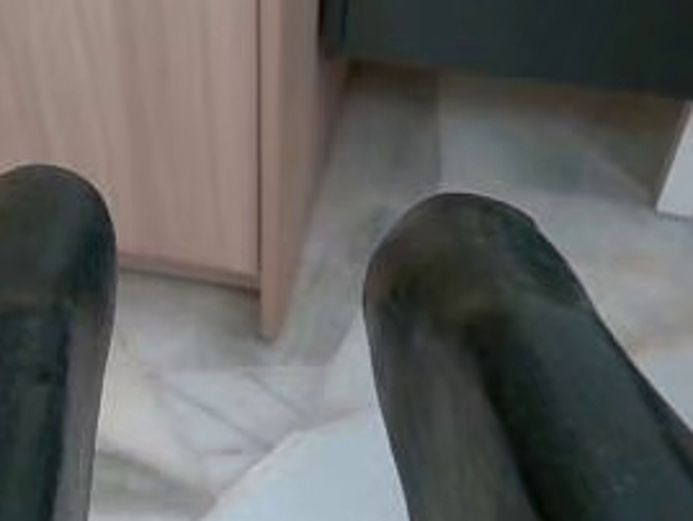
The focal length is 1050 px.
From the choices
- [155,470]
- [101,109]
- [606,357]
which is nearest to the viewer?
[606,357]

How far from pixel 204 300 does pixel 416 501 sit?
970 millimetres

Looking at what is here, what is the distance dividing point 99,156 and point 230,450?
28.7 cm

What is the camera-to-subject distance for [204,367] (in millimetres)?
997

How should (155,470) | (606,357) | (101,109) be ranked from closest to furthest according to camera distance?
(606,357), (101,109), (155,470)

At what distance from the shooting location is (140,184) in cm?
88.9

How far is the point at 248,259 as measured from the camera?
0.938 metres

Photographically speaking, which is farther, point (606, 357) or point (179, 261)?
point (179, 261)

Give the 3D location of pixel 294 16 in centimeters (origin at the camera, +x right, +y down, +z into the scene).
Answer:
(-4.1, -18.8, 80.3)

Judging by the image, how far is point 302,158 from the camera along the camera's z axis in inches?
38.03

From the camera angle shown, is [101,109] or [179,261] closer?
[101,109]

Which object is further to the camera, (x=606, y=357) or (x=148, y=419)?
(x=148, y=419)

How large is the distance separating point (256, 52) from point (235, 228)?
0.633 feet

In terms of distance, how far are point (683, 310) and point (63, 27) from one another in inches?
26.25

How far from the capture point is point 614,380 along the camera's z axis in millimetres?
74

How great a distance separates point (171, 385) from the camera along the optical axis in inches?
38.54

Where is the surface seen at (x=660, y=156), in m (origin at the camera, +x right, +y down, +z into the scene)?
(0.349, -0.120, 1.252)

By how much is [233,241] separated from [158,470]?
0.212m

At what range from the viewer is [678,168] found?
112.5 cm

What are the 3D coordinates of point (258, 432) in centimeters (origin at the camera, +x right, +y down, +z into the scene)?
(-8.2, 15.5, 95.3)

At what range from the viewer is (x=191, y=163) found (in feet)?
2.825

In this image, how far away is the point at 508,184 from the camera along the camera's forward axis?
1206 mm

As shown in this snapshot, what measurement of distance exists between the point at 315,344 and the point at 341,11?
0.319 metres
